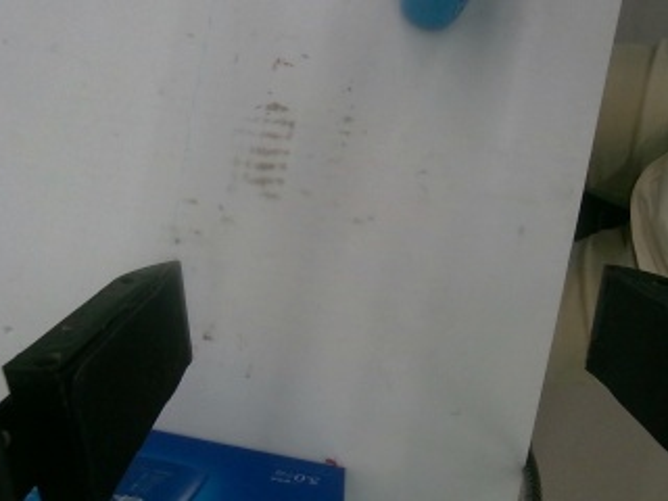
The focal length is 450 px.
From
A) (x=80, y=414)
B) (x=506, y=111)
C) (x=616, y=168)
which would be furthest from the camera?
(x=616, y=168)

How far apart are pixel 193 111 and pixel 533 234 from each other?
0.272m

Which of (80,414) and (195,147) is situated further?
(195,147)

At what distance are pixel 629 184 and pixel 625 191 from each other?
1.0 cm

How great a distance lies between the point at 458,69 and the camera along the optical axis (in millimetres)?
336

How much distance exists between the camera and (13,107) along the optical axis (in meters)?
0.348

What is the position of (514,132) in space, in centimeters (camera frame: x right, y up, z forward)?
(13.5, 8.8, 33.5)

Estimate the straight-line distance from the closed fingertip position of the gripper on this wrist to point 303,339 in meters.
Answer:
0.240

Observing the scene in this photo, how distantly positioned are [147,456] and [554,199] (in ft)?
1.143

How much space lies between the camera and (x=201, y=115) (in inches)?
13.49

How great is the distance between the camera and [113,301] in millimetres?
76

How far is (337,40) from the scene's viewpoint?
338 mm

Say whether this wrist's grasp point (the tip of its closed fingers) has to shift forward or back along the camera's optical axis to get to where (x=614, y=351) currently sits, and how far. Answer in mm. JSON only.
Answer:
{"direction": "back", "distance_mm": 31}

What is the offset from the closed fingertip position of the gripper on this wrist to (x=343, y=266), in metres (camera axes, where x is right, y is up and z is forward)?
(-0.005, -0.004, 0.228)

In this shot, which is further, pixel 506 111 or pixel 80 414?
pixel 506 111

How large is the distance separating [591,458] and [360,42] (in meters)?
0.998

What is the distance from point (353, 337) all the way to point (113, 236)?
0.649ft

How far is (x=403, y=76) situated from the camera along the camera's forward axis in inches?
13.27

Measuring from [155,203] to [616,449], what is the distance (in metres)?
1.040

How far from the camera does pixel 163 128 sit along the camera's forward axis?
1.128 ft

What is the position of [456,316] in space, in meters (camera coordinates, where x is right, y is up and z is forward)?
(0.092, -0.049, 0.339)

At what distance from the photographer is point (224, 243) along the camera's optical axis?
34.4 centimetres

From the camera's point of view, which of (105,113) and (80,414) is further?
(105,113)

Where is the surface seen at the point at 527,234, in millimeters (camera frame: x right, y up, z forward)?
(145, 12, 337)

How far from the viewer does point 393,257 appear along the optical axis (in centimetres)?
34.0

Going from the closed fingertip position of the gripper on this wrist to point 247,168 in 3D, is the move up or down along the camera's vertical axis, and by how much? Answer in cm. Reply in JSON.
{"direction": "up", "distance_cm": 7.0}

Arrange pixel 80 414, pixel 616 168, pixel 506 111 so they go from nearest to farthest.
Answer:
pixel 80 414 < pixel 506 111 < pixel 616 168
